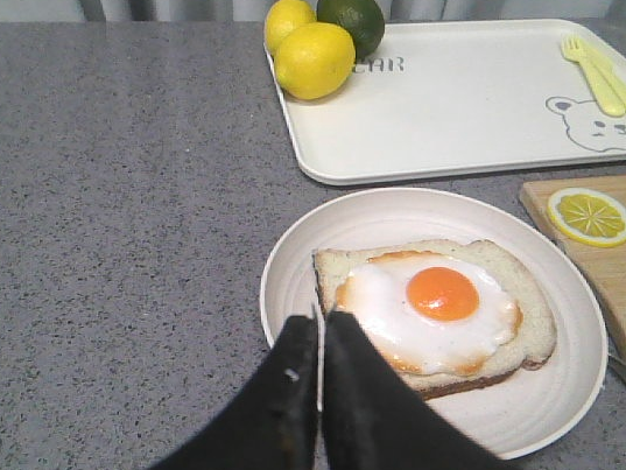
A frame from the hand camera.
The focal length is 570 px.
### What's the z-distance of point (325,57) from the camera? Tell me briefly.
496 mm.

### What's the z-distance of point (189,302) from the camera? Tell me briefly.
356 mm.

### What's the z-distance of point (194,137) from the camera? Tell me briefly.
485 mm.

### What's the z-distance of point (85,39) from the camera? Tell me briefly.
601 mm.

### What's the z-distance of point (50,167) from the camera? Tell me briefly.
445 mm.

### What's the z-distance of point (308,209) from the camera? Tell me briefly.
425 mm.

### Can you tell how far point (217,126) is from the camera? Tell me briefly.
I'd say 496 mm.

### Can you estimate how far point (50,167) is from point (189,302)? Tell me briefly.
roughly 181 mm

